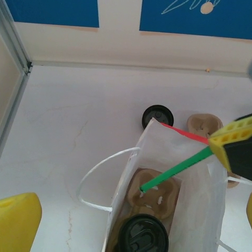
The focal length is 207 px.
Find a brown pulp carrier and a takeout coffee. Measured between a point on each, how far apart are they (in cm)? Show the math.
Brown pulp carrier: pixel (153, 197), depth ≈ 50.6 cm
Takeout coffee: pixel (142, 237), depth ≈ 34.4 cm
Difference across the image ≈ 3.0 cm
Depth difference = 50.6 − 34.4 = 16.2 cm
Straight-line distance = √(difference across the image² + depth difference²) = √(3.0² + 16.2²) = 16.5 cm
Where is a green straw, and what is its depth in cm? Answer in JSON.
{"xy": [176, 170], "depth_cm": 29.7}
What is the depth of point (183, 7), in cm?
59.1
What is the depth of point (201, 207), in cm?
32.6
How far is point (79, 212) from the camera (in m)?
0.475
